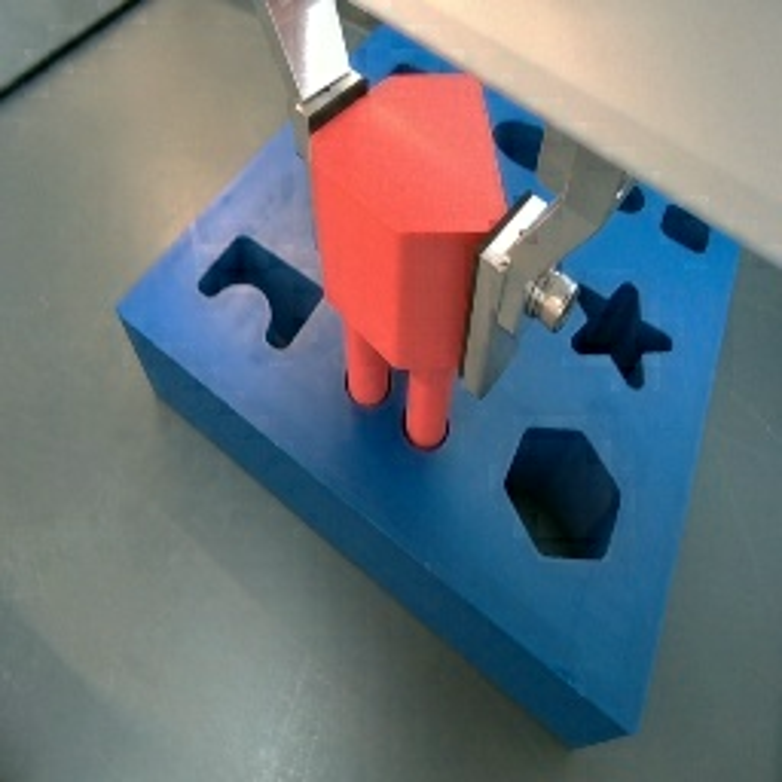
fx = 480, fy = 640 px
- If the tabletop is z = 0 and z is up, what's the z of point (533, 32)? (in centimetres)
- 17.2 cm.
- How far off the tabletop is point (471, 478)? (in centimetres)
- 4.9 cm.
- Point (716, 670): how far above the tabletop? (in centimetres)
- 0.0 cm.
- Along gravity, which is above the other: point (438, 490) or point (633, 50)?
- Point (633, 50).
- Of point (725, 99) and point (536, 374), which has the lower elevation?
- Point (536, 374).
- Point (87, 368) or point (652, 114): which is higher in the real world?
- Point (652, 114).
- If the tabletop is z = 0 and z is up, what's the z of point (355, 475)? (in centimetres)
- 4.9 cm.
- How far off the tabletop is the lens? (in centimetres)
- 20.8 cm.
